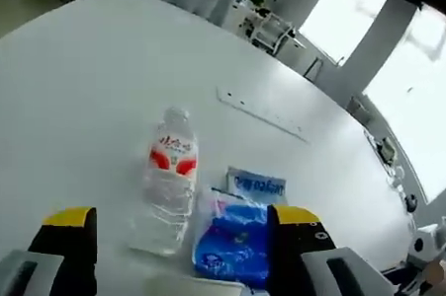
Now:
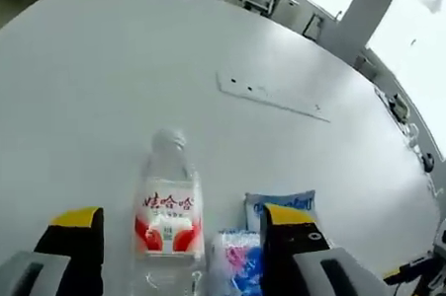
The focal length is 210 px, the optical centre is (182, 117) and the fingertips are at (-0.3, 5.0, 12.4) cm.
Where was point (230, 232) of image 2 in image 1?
[217, 190]
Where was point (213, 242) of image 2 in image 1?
[202, 190]
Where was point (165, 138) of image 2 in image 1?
[175, 112]
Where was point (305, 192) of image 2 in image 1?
[276, 178]
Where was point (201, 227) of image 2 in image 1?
[196, 166]
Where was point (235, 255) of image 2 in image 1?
[219, 205]
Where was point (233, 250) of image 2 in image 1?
[217, 200]
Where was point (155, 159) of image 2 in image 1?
[166, 126]
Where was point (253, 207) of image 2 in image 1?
[234, 179]
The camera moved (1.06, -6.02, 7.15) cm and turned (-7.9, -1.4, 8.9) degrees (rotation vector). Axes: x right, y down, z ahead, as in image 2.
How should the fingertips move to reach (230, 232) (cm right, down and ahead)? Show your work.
Match in image 1: (217, 190)
Lens distortion: too large to triangulate
Depth by eye ≈ 16.9 cm
Right of the camera ≈ 4.5 cm
Down from the camera ≈ 10.7 cm
Offset = (right, down, depth) - fingertips = (4.5, 10.7, 16.9) - (-0.3, 5.0, 12.4) = (4.8, 5.7, 4.5) cm
If I closed now, would that point be between the fingertips? no
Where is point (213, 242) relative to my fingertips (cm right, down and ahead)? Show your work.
Match in image 1: (202, 190)
Lens distortion: too large to triangulate
Depth by eye ≈ 15.7 cm
Right of the camera ≈ 2.7 cm
Down from the camera ≈ 10.9 cm
Offset = (right, down, depth) - fingertips = (2.7, 10.9, 15.7) - (-0.3, 5.0, 12.4) = (3.0, 5.9, 3.3) cm
If I closed now, would that point be between the fingertips? no
